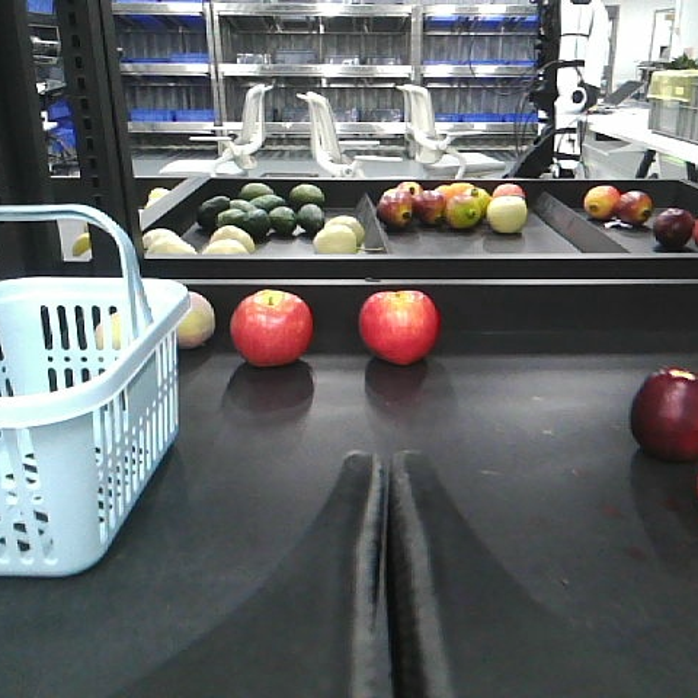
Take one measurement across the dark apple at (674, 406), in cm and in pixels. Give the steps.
Actual size ≈ 8.2 cm
Edge pixels: (674, 368), (674, 460)
Size in pixels = 460 - 368 = 92 px
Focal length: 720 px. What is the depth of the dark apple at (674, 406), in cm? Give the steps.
Depth = focal length · actual size / size in pixels = 720 · 8.2 / 92 = 64.2 cm
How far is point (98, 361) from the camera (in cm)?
70.4
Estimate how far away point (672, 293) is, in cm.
96.2
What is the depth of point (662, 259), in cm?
106.3
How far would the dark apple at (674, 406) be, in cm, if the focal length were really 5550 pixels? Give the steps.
Depth = focal length · actual size / size in pixels = 5550 · 8.2 / 92 = 494.7 cm
